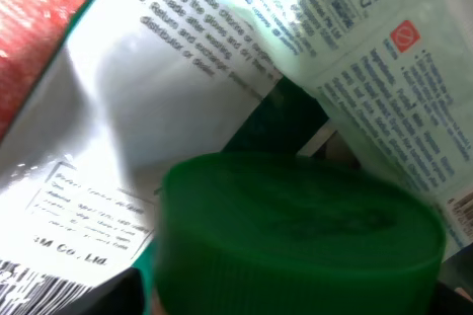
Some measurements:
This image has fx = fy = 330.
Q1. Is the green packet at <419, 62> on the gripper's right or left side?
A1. Right

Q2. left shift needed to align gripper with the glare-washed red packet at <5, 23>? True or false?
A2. True

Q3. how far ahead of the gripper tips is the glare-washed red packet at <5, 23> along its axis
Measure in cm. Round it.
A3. 1 cm

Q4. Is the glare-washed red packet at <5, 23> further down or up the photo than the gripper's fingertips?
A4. Up

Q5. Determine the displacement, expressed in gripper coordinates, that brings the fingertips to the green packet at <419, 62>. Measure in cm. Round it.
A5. Right by 3 cm / up by 6 cm / forward by 1 cm

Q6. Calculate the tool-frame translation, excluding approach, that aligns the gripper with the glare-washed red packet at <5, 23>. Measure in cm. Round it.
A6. Left by 6 cm / up by 7 cm

